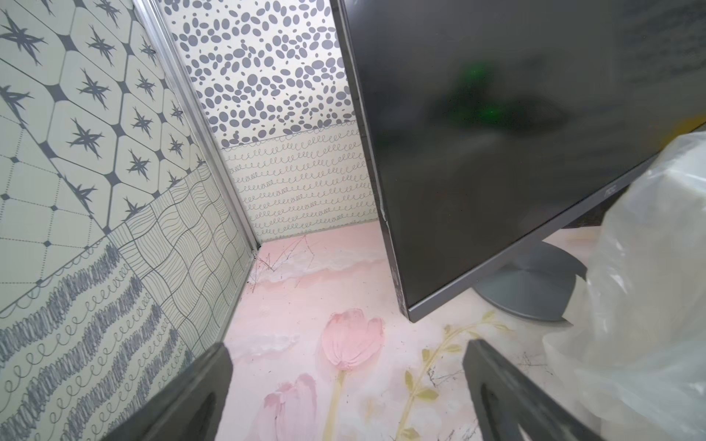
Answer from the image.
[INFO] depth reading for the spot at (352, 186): 68.7 cm
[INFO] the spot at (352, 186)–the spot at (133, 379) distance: 54.8 cm
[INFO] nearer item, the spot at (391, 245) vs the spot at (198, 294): the spot at (391, 245)
